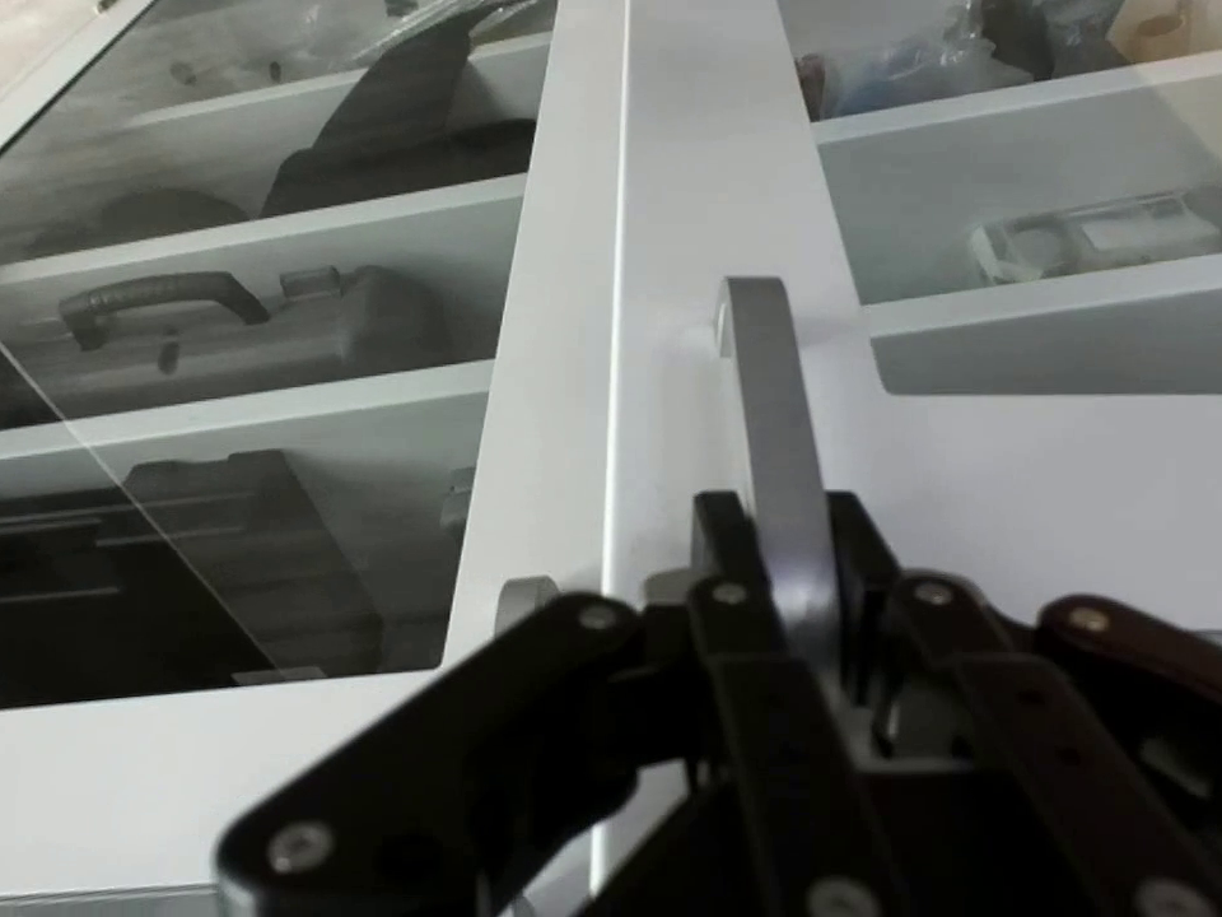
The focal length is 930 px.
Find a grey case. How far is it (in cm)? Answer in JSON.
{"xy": [354, 326], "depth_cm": 62.4}
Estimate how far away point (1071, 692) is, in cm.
9.9
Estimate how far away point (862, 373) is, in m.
0.22
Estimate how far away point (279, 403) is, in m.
0.52
